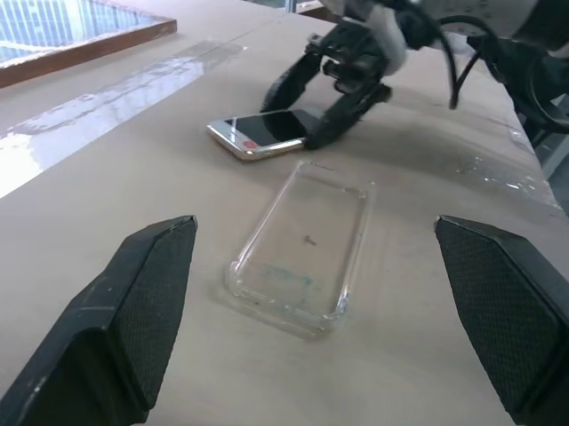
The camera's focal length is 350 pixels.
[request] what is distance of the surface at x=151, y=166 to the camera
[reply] 0.230 meters
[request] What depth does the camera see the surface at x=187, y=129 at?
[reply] 0.279 meters
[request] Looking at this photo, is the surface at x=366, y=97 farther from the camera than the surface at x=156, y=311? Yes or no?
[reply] yes
